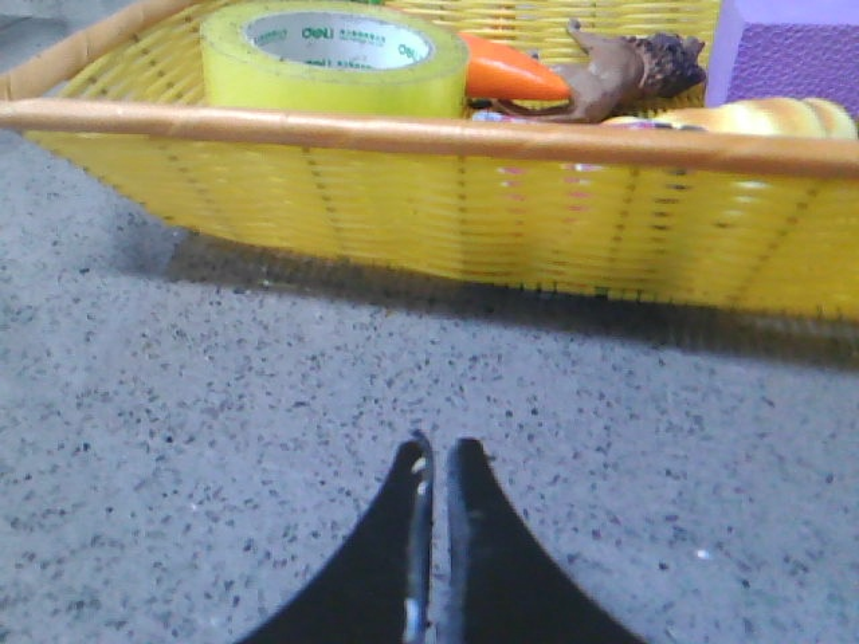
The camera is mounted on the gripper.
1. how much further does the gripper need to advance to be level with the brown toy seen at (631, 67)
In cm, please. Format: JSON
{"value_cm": 26.9}
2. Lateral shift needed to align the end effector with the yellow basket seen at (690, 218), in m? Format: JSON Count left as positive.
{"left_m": -0.070}
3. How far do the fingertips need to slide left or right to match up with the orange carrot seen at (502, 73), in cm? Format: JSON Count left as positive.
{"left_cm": -3.7}
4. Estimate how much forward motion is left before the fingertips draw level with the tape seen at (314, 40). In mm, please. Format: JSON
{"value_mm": 243}
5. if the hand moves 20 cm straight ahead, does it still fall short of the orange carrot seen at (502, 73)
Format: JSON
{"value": true}
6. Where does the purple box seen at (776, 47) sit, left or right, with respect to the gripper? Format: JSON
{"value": "right"}
